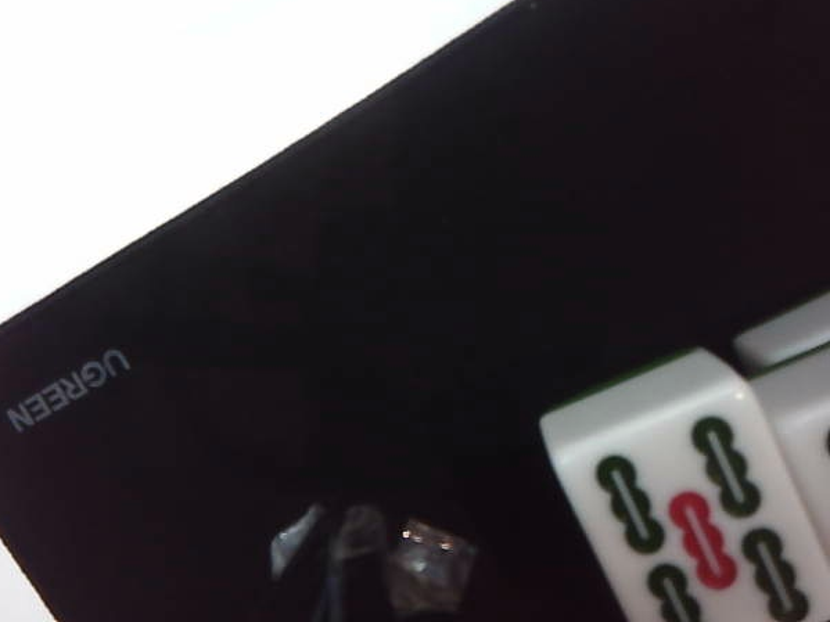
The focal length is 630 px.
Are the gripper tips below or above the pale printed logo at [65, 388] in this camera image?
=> Below.
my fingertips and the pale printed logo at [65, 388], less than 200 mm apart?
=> Yes.
